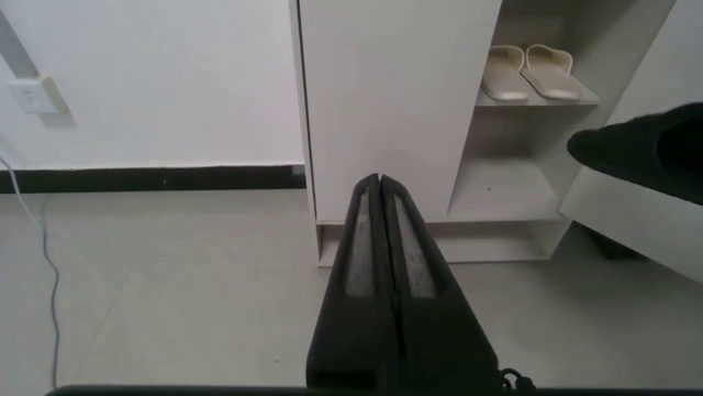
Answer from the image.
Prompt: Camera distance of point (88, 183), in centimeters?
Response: 98.0

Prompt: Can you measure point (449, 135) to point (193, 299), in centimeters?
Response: 61.4

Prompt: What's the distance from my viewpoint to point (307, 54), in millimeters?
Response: 472

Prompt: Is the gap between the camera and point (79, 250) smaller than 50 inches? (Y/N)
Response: Y

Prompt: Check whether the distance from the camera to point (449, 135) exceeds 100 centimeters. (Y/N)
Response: N

